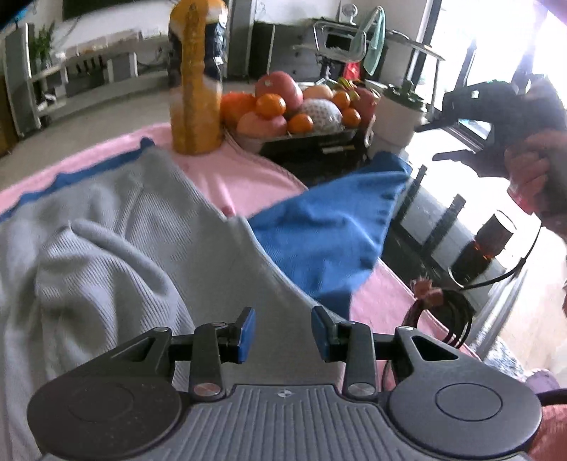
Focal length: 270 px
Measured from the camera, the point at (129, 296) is 184 millimetres away.
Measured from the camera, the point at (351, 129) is 450 millimetres away.
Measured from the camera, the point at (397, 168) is 408 millimetres away.
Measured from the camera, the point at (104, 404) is 45 millimetres away.
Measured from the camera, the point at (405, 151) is 436 millimetres away.
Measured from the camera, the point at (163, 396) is 53 millimetres away.
